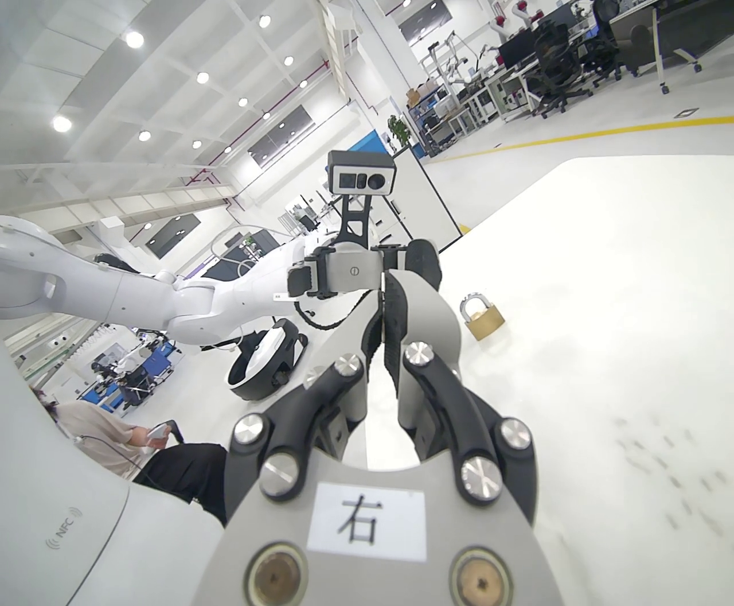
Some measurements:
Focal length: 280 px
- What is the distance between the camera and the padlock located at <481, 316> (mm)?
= 351
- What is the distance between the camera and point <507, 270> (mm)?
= 431
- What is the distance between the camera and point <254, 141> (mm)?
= 6036
